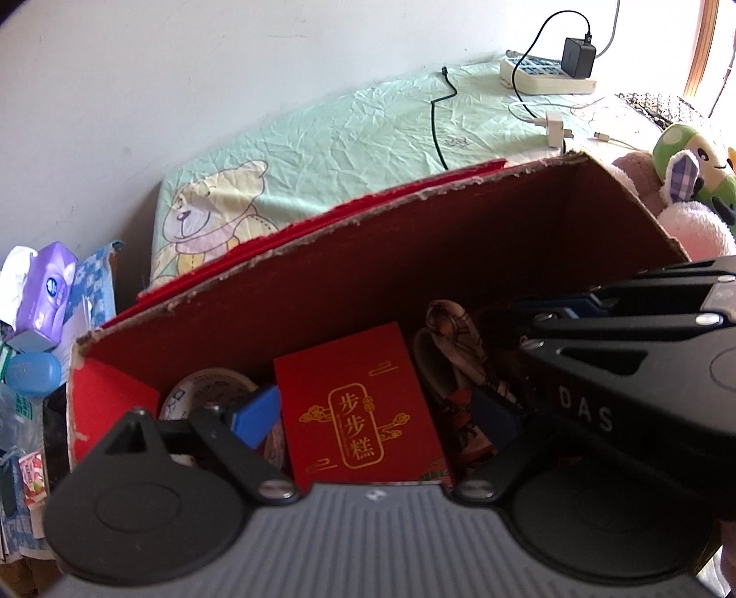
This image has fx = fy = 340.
<question>the depth at the point at column 218, row 318? Measure in inches. Leave out the unit.</question>
<answer>5.9</answer>
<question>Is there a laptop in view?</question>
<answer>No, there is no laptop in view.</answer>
<question>Let me know the depth of the open red cardboard box at pixel column 414, row 239. Measure in inches. Leave out the unit.</question>
<answer>6.2</answer>
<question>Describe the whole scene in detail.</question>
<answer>A black gripper reaches over an open cardboard box with a red interior, which holds a smaller red box with gold Chinese characters, a round roll-like item and a patterned strap or fabric item. Behind it is a surface covered with a pale green cloth printed with a cartoon bear, with a power strip, black adapter and cables on it. Plush toys sit on the right, and a purple tissue pack and other small items are on the left.</answer>
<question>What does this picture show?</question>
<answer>It shows a black gripper over an open red-lined cardboard box that holds a smaller red box with gold Chinese writing and a few other items.</answer>
